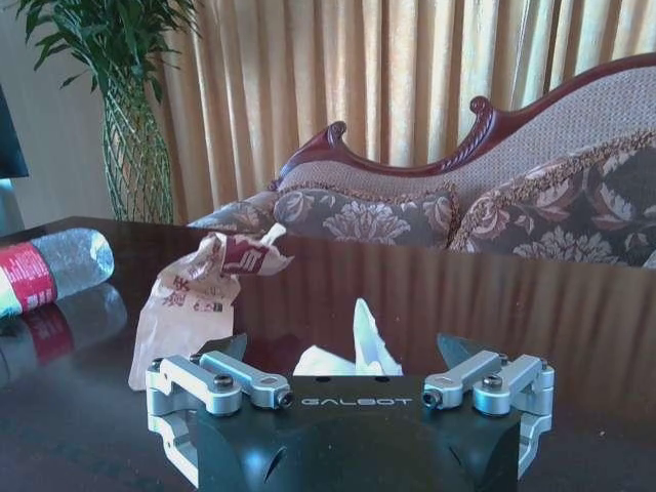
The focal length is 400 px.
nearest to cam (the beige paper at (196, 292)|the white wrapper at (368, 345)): the white wrapper
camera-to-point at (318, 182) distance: 1592 mm
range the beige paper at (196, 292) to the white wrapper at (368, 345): 163 mm
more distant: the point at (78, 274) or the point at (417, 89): the point at (417, 89)
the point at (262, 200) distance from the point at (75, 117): 1645 mm
